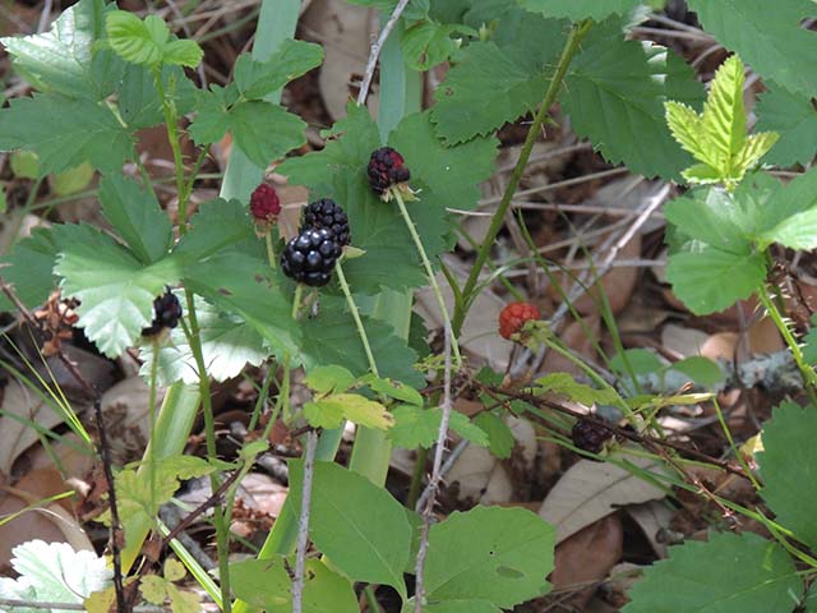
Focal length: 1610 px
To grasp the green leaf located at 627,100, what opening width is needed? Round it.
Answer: That'd be about 2 inches.
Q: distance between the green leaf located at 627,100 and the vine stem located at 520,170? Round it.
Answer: Best guess: 2 inches.
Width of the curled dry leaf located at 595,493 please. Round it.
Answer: I'd put it at 1 inch.
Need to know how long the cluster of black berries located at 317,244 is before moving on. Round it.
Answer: I'd say 1 inch.
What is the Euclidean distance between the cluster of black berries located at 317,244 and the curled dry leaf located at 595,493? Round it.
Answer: Just about 8 inches.
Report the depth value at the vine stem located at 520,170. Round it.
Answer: Around 21 inches.
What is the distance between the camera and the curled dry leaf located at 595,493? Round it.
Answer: Roughly 25 inches.
